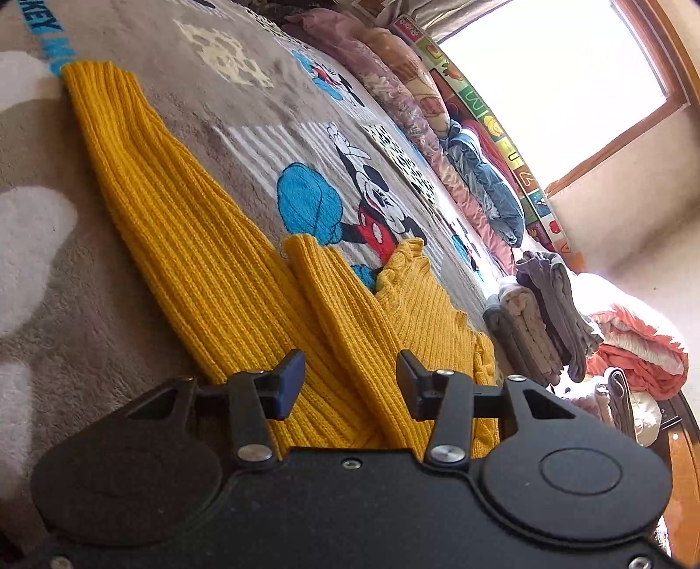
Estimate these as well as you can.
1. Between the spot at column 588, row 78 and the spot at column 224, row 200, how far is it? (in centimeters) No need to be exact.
approximately 204 cm
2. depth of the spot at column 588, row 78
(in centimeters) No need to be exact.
approximately 119 cm
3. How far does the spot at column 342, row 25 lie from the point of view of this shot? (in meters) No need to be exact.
approximately 1.08 m
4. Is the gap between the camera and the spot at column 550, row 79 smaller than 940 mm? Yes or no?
no
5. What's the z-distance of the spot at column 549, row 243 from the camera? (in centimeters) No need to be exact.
approximately 167 cm
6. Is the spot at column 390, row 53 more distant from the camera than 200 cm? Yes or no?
no
